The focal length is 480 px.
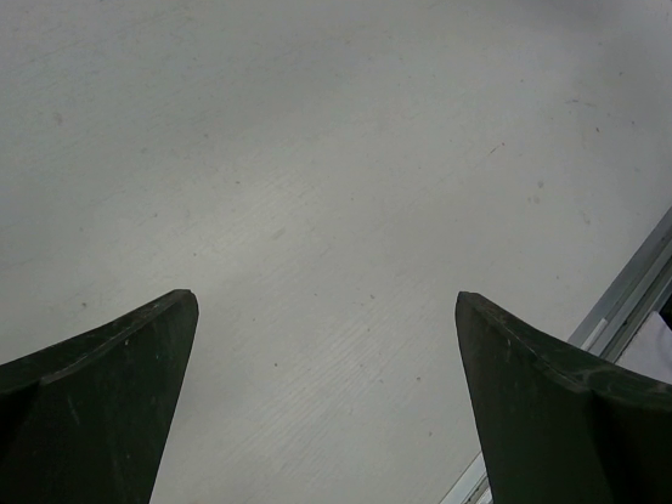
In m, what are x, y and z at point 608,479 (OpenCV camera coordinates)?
(0.037, 0.031, 0.064)

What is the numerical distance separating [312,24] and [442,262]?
0.695 feet

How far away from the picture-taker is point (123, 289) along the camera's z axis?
287mm

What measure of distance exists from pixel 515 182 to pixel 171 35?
0.959 ft

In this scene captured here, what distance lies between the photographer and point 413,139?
1.242 feet

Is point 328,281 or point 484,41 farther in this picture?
point 484,41

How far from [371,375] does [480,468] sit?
10.5 centimetres

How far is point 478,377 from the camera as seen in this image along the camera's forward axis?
0.127 meters

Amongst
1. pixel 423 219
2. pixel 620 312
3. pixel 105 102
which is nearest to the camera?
pixel 105 102

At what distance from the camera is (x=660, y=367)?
40.7 cm

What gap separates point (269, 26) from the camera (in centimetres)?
35.9

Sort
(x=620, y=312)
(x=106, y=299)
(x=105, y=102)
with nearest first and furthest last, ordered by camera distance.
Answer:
(x=106, y=299), (x=105, y=102), (x=620, y=312)

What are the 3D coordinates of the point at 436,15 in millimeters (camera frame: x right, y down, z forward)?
(89, -209, 416)

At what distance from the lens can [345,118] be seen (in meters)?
0.363

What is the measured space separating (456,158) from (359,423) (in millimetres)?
219

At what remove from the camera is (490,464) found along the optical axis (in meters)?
0.117

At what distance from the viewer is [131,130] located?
1.014 ft

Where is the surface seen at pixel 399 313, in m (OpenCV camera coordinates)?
(0.045, 0.044, 0.341)

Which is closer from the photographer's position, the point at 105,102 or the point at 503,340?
the point at 503,340

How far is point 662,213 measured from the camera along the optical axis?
45.3 cm

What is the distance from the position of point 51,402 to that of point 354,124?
0.317 m

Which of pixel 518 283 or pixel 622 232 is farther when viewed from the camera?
pixel 622 232
